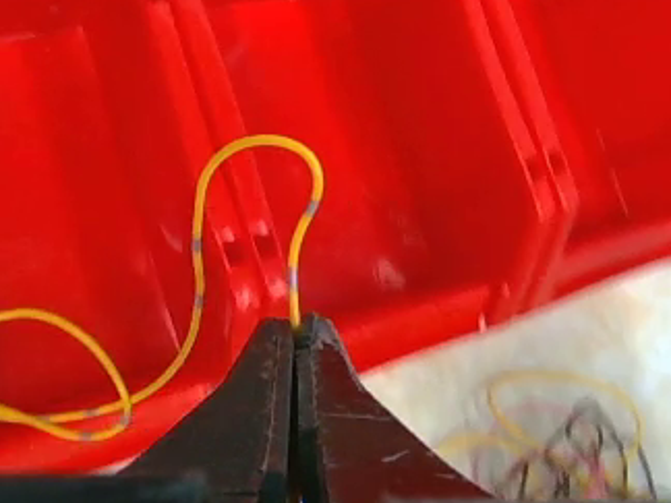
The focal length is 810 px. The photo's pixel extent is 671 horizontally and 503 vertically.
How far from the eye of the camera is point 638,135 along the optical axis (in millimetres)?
395

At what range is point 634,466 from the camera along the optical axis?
0.393m

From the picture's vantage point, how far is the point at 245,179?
0.253 meters

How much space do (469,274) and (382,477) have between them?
269mm

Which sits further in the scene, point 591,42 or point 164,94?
point 591,42

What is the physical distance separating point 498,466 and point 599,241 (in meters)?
0.108

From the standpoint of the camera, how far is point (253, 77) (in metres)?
0.348

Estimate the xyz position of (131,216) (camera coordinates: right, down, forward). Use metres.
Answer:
(-0.080, -0.014, 0.312)

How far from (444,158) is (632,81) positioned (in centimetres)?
11.8

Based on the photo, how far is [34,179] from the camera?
0.301 metres

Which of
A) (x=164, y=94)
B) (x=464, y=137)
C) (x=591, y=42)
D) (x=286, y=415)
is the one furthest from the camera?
(x=591, y=42)

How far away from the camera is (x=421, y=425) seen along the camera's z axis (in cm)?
35.1

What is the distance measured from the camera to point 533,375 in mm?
380

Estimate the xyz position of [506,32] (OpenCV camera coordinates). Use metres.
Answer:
(0.064, -0.083, 0.306)

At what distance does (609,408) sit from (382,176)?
0.517 ft

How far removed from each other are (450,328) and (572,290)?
0.064 metres

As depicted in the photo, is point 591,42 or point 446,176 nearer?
point 446,176

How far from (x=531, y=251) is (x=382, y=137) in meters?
0.093

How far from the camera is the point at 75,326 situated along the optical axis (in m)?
0.295

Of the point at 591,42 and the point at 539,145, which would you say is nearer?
the point at 539,145

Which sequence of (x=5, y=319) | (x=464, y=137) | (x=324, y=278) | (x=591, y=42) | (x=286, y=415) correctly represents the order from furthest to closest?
(x=591, y=42) → (x=324, y=278) → (x=464, y=137) → (x=5, y=319) → (x=286, y=415)

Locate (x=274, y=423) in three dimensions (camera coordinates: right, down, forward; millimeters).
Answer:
(-7, 20, 94)

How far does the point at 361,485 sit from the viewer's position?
7.5 cm
